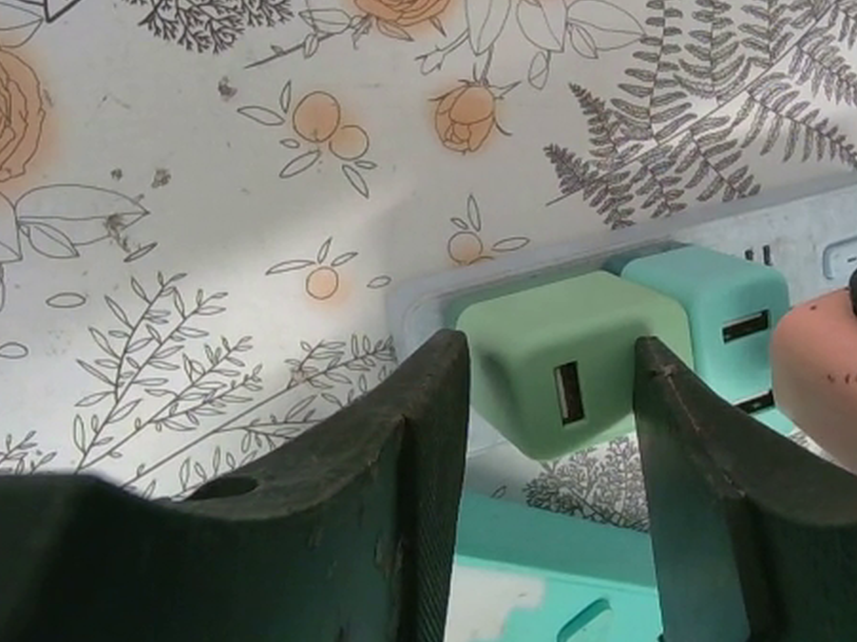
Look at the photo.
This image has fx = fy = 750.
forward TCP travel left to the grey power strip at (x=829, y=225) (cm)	6.9
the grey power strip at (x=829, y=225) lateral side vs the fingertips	right
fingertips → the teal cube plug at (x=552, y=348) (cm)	0.8
